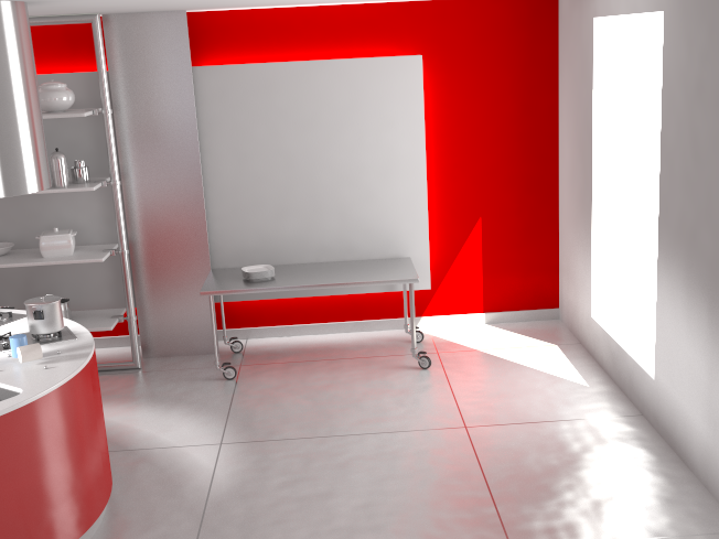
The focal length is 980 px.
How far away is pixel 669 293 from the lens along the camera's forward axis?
5397 mm

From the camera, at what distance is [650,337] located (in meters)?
6.54

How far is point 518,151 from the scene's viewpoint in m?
7.83

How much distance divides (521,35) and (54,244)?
385 cm

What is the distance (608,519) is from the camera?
4.73m

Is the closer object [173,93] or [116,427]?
[116,427]

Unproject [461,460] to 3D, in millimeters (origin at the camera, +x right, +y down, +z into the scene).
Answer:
(580, 1084, 5510)

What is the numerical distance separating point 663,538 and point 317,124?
13.5 ft

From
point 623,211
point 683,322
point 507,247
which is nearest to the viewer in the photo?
point 683,322

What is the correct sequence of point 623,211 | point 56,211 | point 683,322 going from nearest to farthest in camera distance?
point 683,322, point 623,211, point 56,211

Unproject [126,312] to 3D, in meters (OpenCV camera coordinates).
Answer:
(-1.90, 0.35, 8.00)

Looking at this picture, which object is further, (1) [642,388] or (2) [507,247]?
(2) [507,247]

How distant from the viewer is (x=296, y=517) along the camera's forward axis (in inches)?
195

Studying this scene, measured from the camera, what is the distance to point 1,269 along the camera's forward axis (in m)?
7.58

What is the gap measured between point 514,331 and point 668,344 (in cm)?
247

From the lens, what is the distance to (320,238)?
25.0 feet

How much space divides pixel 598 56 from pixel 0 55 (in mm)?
3866

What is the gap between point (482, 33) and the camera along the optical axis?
300 inches

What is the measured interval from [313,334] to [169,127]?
2.04 meters

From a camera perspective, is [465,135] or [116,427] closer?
[116,427]

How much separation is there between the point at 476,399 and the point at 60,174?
329 cm

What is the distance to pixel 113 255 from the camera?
7.24 m

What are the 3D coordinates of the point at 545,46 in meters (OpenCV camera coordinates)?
(1.45, -1.73, 7.65)
